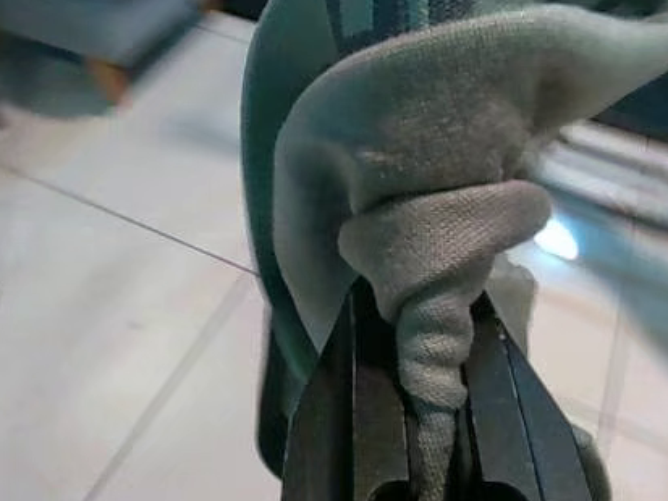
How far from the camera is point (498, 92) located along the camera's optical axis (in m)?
0.074

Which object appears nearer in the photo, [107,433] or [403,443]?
[403,443]

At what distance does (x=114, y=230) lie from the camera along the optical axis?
926 mm

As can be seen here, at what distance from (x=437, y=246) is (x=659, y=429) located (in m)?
0.826

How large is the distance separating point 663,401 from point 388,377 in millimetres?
841

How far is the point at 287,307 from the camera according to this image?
124 millimetres

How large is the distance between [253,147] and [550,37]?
0.194 feet

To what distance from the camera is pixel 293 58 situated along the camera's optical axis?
9.7 centimetres

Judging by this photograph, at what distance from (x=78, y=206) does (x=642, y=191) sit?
85.1 cm

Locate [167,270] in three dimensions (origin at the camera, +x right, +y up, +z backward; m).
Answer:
(-0.223, -0.025, -0.885)

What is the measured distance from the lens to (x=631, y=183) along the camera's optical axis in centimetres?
100.6

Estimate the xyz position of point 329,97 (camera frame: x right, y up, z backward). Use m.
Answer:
(-0.001, 0.019, -0.081)

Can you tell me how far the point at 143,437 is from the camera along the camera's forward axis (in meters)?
0.756

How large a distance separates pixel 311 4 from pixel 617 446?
802 millimetres

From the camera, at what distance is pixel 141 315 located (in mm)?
844

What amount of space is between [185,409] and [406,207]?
2.444ft

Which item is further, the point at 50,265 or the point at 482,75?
the point at 50,265

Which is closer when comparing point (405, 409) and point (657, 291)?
point (405, 409)

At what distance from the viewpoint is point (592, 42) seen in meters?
0.076

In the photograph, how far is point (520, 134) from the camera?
77 millimetres

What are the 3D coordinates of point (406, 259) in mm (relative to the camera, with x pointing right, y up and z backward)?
(8, -1, -76)
